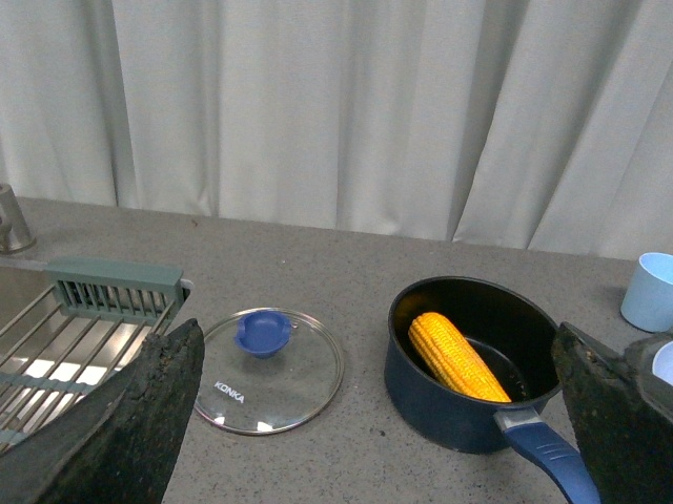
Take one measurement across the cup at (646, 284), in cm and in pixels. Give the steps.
Real size ≈ 10.3 cm
Edges: (646, 253), (646, 331)
Size in pixels = 331 - 253 = 78 px
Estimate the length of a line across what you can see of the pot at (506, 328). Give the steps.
Real size ≈ 15.7 cm
Edges: (473, 452), (538, 306)
Size in pixels = sqrt((538 - 473)^2 + (452 - 306)^2) = 160 px
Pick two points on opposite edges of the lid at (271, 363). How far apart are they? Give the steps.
Real size ≈ 12.5 cm
Edges: (262, 434), (279, 309)
Size in pixels = sqrt((279 - 262)^2 + (434 - 309)^2) = 126 px
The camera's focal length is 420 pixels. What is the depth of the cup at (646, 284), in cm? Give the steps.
Depth = focal length * real size / size in pixels = 420 * 10.3 / 78 = 55.5 cm
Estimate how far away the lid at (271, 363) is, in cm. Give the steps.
Depth = focal length * real size / size in pixels = 420 * 12.5 / 126 = 41.7 cm
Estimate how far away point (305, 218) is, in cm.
71.7
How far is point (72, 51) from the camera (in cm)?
60.0
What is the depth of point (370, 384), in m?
0.45
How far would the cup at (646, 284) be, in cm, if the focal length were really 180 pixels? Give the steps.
Depth = focal length * real size / size in pixels = 180 * 10.3 / 78 = 23.8 cm
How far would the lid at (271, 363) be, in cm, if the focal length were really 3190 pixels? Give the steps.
Depth = focal length * real size / size in pixels = 3190 * 12.5 / 126 = 316.5 cm
